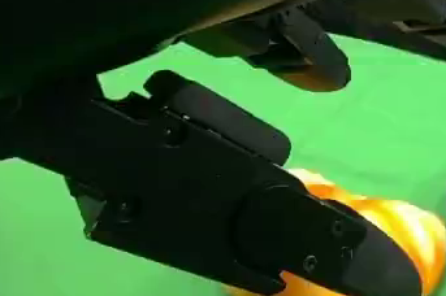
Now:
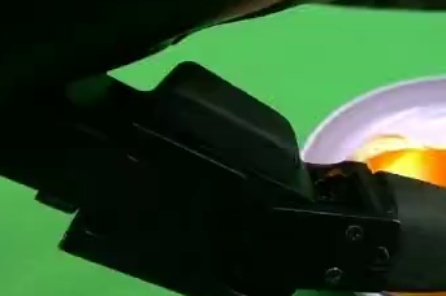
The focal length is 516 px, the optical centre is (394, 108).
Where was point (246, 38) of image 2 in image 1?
[392, 81]
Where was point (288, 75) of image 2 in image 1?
[430, 116]
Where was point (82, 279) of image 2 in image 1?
hidden
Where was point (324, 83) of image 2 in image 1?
out of view
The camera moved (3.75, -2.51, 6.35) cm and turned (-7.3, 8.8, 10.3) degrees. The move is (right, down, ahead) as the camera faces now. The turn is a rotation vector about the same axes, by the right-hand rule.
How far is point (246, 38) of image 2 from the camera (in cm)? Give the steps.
Same point in image 1: (392, 81)
Lens distortion: small
With the camera's turn undone = (392, 81) rotated by (7.3, -8.8, -10.3) degrees = (301, 22)
Disparity in x = 301 - 246 = 55 px
Pixels from centre = 301 - 394 = -93 px
Depth = (focal length * move right - pixels from centre * move ahead) / disparity = (516 * 3.75 - (-93) * 6.35) / 55 = (1935 - (-590.55)) / 55 = 2525.55 / 55 = 45.9 cm
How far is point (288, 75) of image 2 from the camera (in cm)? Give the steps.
Same point in image 1: (430, 116)
Lens distortion: small
With the camera's turn undone = (430, 116) rotated by (7.3, -8.8, -10.3) degrees = (346, 51)
Disparity in x = 346 - 288 = 58 px
Pixels from centre = 346 - 394 = -48 px
Depth = (focal length * move right - pixels from centre * move ahead) / disparity = (516 * 3.75 - (-48) * 6.35) / 58 = (1935 - (-304.8)) / 58 = 2239.8 / 58 = 38.6 cm
